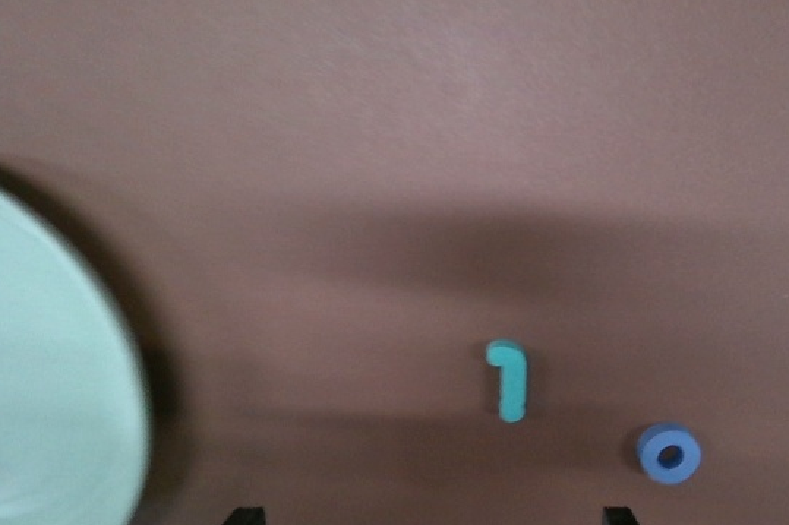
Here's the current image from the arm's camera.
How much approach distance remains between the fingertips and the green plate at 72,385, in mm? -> roughly 66 millimeters
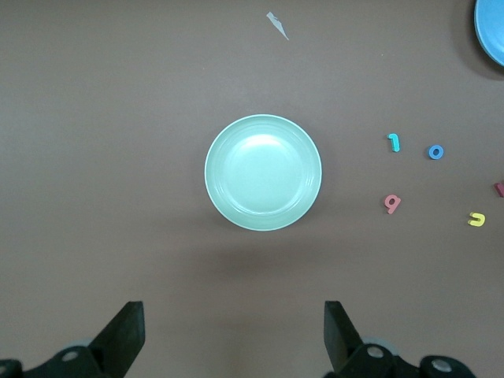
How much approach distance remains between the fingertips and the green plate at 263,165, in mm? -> roughly 377 millimeters
